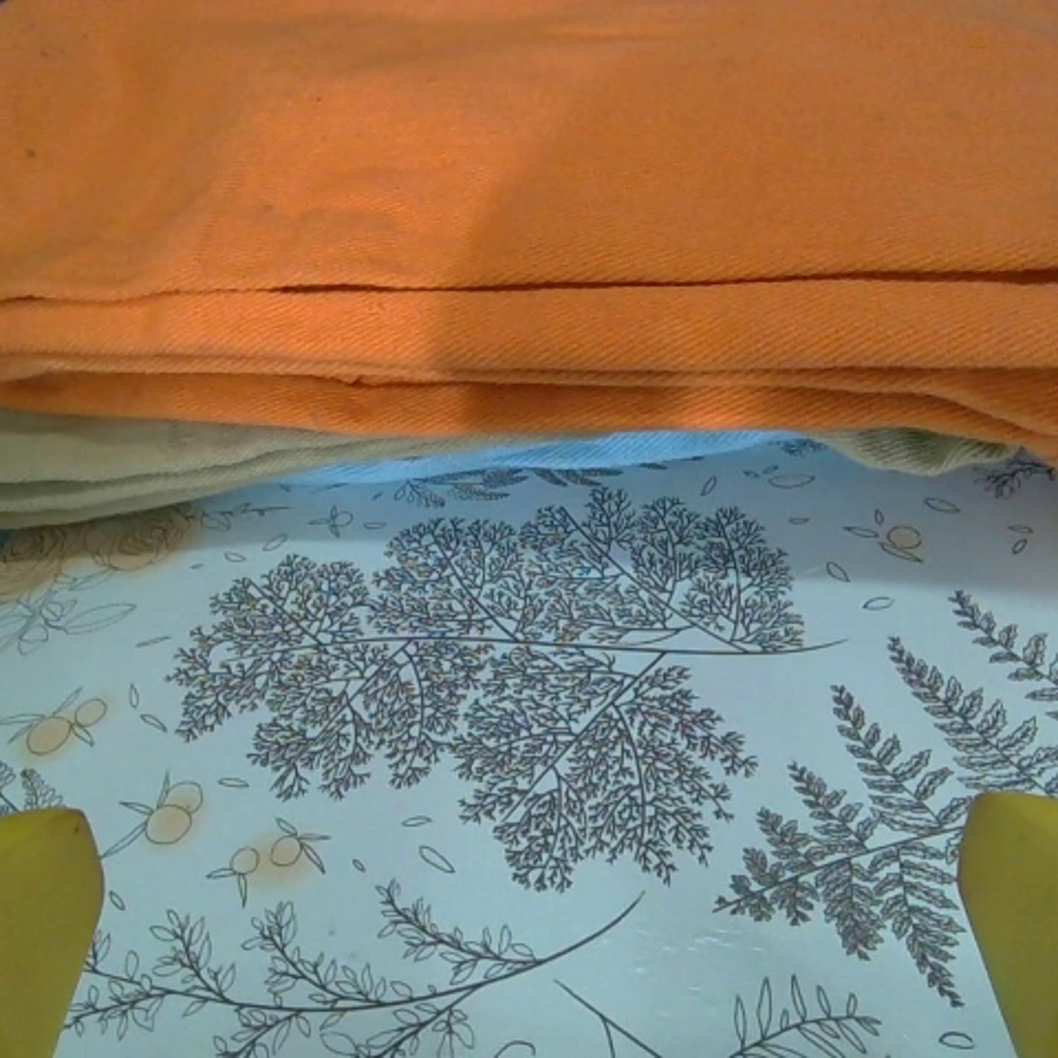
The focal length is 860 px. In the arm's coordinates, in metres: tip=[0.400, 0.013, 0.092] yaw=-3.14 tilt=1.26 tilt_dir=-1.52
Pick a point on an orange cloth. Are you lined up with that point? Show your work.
Orange cloth: at (325, 214)
Where the gripper would land if lowered vertically: (598, 1044)
Gap right in the image ≈ -0.038 m
Gap up in the image ≈ 0.139 m
Image right, in the arm's axes = (cos(yaw), sin(yaw)) = (cos(-3.14), sin(-3.14)) = (-1.000, -0.002)
Image up, in the arm's axes = (-sin(yaw), cos(yaw)) = (0.002, -1.000)
Move = gap right × image right + gap up × image up = -0.038 × (-1.000, -0.002) + 0.139 × (0.002, -1.000) = (0.038, -0.139) m
New position = tip + move = (0.400, 0.013) + (0.038, -0.139) = (0.438, -0.126) m
Length of the move = √(0.038² + (-0.139)²) = 0.144 m
Lined up (within 0.02 m)? 0.144 ≥ 0.02, so no
